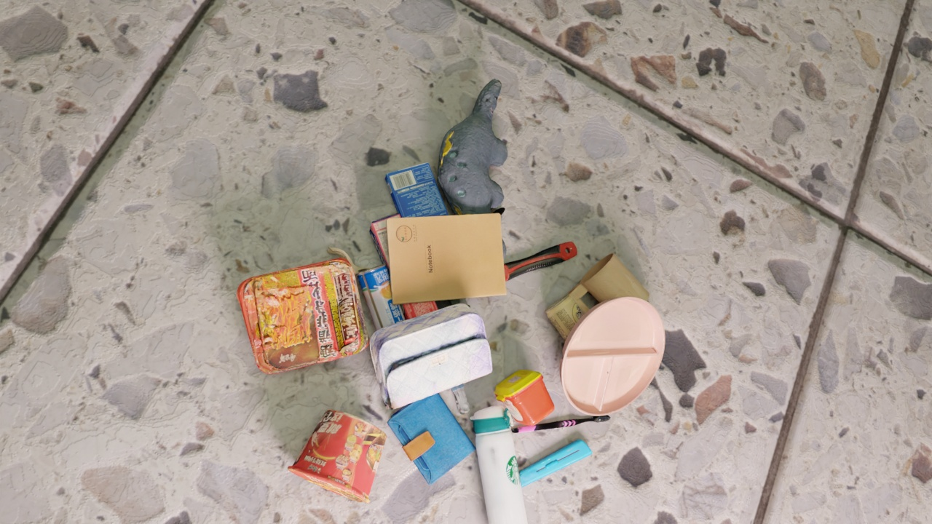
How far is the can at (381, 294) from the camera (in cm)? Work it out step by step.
Edge pixels: (369, 268), (390, 325)
True span across the line of sight ≈ 10.4 cm
Apparent span = √((390 − 369)² + (325 − 268)²) = 61 px
Focal length ≈ 670 px
Distance = focal length × true span / apparent span = 670 × 10.4 / 61 = 114.2 cm
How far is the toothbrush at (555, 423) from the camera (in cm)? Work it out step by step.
Edge pixels: (512, 431), (610, 416)
True span across the line of sight ≈ 17.9 cm
Apparent span = √((610 − 512)² + (431 − 416)²) = 99 px
Distance = focal length × true span / apparent span = 670 × 17.9 / 99 = 121.1 cm
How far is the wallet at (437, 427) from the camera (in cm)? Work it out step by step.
Edge pixels: (409, 404), (452, 467)
True span across the line of sight ≈ 13.1 cm
Apparent span = √((452 − 409)² + (467 − 404)²) = 76 px
Distance = focal length × true span / apparent span = 670 × 13.1 / 76 = 115.5 cm
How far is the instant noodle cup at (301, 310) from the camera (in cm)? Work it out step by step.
Edge pixels: (245, 327), (359, 295)
True span across the line of sight ≈ 19.6 cm
Apparent span = √((359 − 245)² + (327 − 295)²) = 118 px
Distance = focal length × true span / apparent span = 670 × 19.6 / 118 = 111.3 cm
